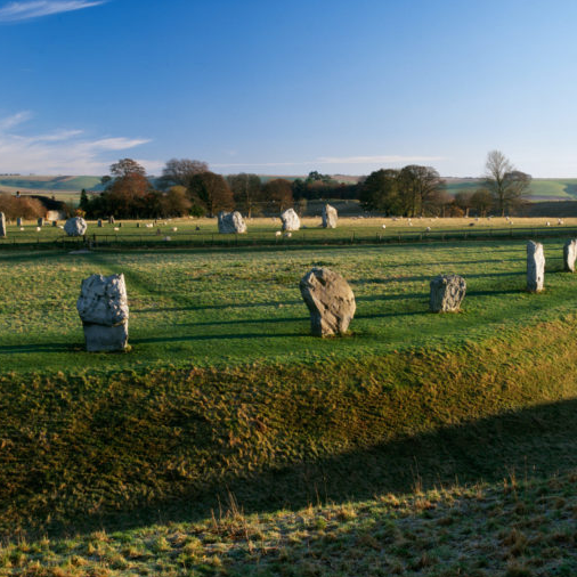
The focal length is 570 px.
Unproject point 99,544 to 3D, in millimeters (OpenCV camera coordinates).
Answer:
(-3430, 4657, 10614)

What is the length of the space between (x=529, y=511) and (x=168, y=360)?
10.3 m

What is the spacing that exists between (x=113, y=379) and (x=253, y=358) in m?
3.96

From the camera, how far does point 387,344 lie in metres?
18.4

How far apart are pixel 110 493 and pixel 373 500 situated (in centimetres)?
576

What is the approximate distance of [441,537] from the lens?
983 cm

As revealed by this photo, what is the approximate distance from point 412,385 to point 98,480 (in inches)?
343

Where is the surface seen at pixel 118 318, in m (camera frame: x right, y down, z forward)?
(-5.21, 0.92, 17.56)

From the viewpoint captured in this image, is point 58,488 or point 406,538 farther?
point 58,488

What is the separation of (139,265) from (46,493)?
80.2 ft

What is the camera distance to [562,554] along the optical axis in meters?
8.53

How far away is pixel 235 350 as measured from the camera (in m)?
17.7

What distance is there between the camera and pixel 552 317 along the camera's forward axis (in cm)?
2190

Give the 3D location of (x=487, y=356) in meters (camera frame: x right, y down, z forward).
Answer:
(6.50, 2.21, 18.35)

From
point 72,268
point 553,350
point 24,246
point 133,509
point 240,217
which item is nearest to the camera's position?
point 133,509

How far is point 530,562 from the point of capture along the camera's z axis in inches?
330

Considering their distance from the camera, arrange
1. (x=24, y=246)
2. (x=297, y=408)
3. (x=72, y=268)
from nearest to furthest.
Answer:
(x=297, y=408) < (x=72, y=268) < (x=24, y=246)

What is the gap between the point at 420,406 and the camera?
15997 millimetres

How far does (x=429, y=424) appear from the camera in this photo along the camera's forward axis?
15506mm

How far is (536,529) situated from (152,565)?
21.2 ft

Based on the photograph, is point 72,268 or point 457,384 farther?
point 72,268

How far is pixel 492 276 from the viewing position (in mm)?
30907

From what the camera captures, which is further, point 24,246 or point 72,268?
point 24,246
